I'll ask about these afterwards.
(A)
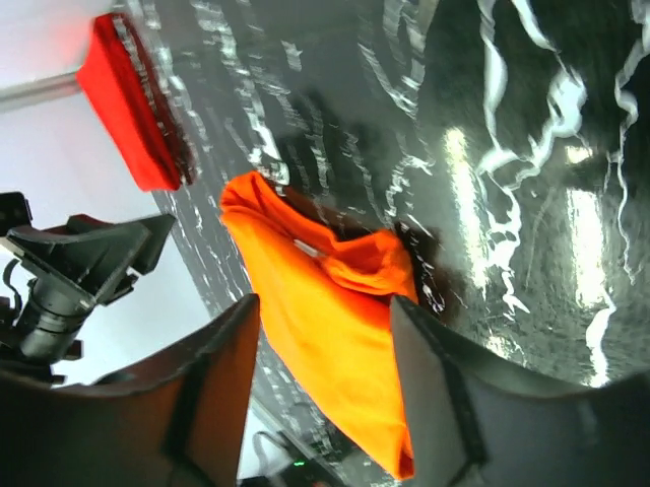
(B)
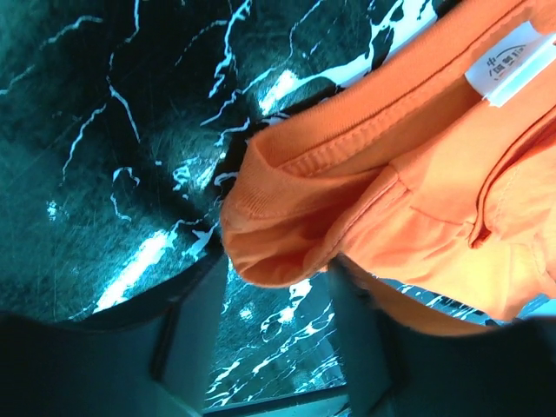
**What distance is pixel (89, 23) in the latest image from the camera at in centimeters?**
around 7.3cm

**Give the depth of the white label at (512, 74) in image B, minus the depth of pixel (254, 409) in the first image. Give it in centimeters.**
-84.6cm

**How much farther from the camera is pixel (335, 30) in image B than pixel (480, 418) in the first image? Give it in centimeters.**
3.3cm

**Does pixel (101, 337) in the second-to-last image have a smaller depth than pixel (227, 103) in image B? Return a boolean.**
false

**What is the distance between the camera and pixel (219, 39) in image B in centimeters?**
around 8.6cm

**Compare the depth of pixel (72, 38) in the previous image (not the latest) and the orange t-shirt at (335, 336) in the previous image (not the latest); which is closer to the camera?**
the orange t-shirt at (335, 336) in the previous image (not the latest)

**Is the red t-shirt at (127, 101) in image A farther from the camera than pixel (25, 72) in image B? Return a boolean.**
true

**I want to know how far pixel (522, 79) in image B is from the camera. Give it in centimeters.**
around 11.4cm

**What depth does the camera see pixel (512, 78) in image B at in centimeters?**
around 11.3cm

